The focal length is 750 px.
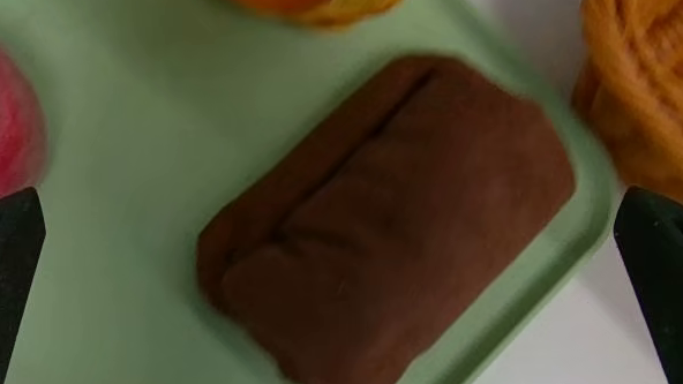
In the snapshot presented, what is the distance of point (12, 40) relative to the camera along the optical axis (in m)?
0.283

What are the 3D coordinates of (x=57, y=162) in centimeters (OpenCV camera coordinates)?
(-10.8, -1.1, 27.6)

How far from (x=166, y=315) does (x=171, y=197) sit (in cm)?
4.6

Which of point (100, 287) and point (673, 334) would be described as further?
point (100, 287)

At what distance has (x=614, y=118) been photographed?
0.310 meters

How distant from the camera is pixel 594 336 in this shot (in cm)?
32.7

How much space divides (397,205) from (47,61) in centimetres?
14.8

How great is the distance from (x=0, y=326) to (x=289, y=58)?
0.765 ft

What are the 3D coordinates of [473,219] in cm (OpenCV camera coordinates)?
(4.3, 1.0, 25.3)

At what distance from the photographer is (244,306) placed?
23.9cm

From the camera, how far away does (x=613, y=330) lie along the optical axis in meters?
0.330

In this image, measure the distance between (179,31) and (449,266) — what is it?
0.147 m

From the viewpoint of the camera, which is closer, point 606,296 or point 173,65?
point 173,65

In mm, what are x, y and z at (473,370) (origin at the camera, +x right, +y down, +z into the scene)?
(52, 72, 303)

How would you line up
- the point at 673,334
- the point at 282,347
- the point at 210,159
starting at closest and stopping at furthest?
the point at 673,334
the point at 282,347
the point at 210,159

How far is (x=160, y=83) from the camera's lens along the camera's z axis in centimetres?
29.6

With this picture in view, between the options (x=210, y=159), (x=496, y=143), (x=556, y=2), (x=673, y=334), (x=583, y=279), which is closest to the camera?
(x=673, y=334)

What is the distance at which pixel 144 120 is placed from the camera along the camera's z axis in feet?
0.953

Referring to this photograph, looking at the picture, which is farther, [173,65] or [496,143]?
[173,65]

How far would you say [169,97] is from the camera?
0.296 m

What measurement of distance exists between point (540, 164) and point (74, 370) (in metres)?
0.181

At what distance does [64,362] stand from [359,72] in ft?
0.551

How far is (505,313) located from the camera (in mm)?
314
